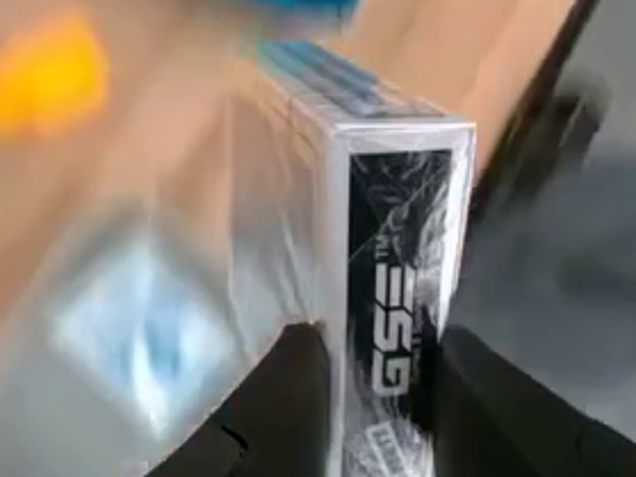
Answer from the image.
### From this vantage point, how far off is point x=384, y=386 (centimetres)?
Roughly 10.3 centimetres.

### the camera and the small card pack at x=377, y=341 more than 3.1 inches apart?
Yes

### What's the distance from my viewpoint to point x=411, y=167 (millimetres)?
About 96 millimetres from the camera.

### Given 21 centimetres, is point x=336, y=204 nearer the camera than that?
Yes

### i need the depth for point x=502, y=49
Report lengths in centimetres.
Somewhere near 50.7 centimetres.

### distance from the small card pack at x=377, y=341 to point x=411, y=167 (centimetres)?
Around 2.4 centimetres.

